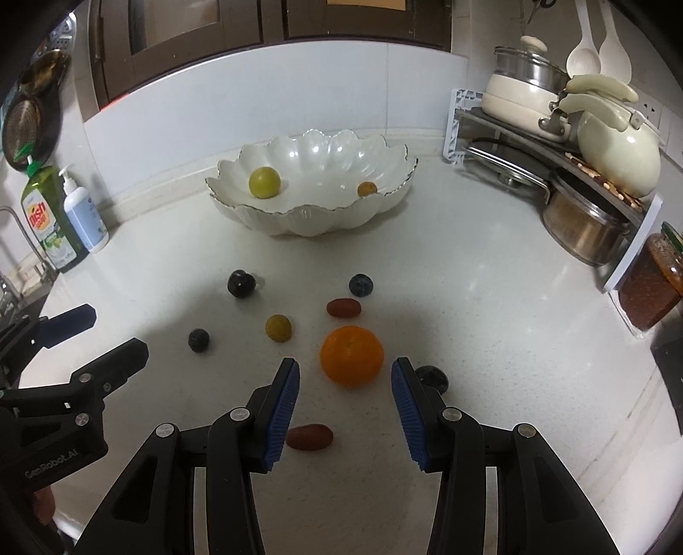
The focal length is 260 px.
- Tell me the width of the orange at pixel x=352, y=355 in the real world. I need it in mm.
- 44 mm or so.
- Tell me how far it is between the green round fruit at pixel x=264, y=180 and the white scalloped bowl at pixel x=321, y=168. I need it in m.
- Around 0.119 m, point to point.
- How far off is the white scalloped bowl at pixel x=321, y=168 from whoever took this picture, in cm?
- Estimated at 41.5 cm.
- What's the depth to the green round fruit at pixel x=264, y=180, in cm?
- 33.9 cm or so.
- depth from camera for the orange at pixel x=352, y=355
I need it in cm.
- The camera is 17.3 cm from the orange at pixel x=352, y=355.
